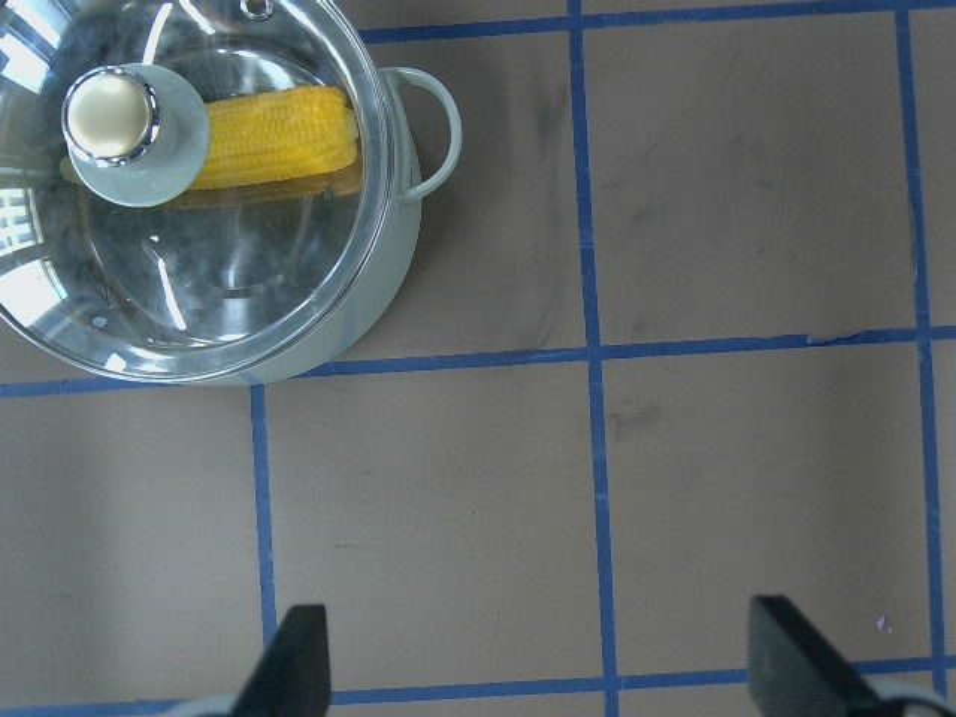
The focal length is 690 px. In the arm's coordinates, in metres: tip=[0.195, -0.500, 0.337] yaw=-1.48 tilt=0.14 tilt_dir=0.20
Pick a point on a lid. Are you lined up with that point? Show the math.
Lid: at (190, 287)
Where the gripper would land: (508, 461)
Gap right in the picture ≈ -0.204 m
Gap up in the picture ≈ 0.120 m
Picture right, in the arm's axes = (cos(yaw), sin(yaw)) = (cos(-1.48), sin(-1.48)) = (0.091, -0.996)
Picture up, in the arm's axes = (-sin(yaw), cos(yaw)) = (0.996, 0.091)
Move = gap right × picture right + gap up × picture up = -0.204 × (0.091, -0.996) + 0.120 × (0.996, 0.091) = (0.101, 0.214) m
New position = tip + move = (0.195, -0.500) + (0.101, 0.214) = (0.296, -0.286) m
Length of the move = √(0.101² + 0.214²) = 0.237 m
Lined up (within 0.02 m)? 0.237 ≥ 0.02, so no
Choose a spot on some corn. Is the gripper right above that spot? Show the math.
Corn: at (280, 135)
Where the gripper would land: (508, 461)
Gap right in the picture ≈ -0.130 m
Gap up in the picture ≈ 0.201 m
Picture right, in the arm's axes = (cos(yaw), sin(yaw)) = (cos(-1.48), sin(-1.48)) = (0.091, -0.996)
Picture up, in the arm's axes = (-sin(yaw), cos(yaw)) = (0.996, 0.091)
Move = gap right × picture right + gap up × picture up = -0.130 × (0.091, -0.996) + 0.201 × (0.996, 0.091) = (0.188, 0.148) m
New position = tip + move = (0.195, -0.500) + (0.188, 0.148) = (0.383, -0.352) m
Length of the move = √(0.188² + 0.148²) = 0.239 m
Lined up (within 0.02 m)? 0.239 ≥ 0.02, so no
